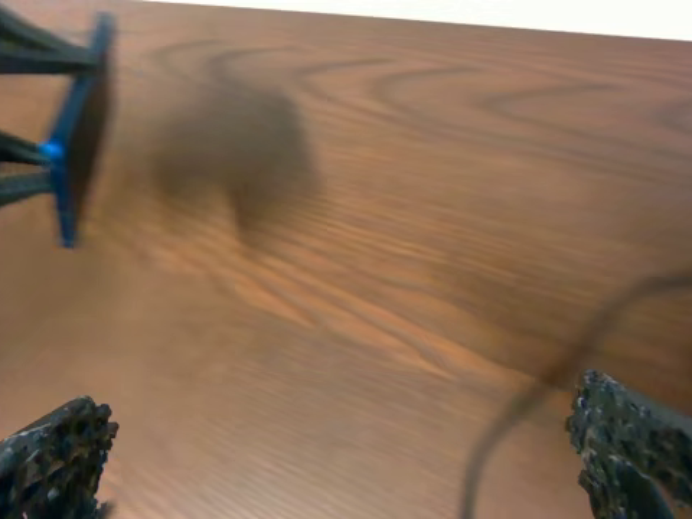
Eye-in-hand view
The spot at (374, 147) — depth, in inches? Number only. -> 16.3
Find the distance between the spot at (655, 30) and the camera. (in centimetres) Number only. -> 41.5
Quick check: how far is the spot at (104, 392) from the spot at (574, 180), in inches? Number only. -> 15.4
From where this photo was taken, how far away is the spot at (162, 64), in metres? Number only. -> 0.541
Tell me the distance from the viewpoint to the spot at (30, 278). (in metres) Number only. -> 0.419
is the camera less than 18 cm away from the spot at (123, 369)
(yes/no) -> no
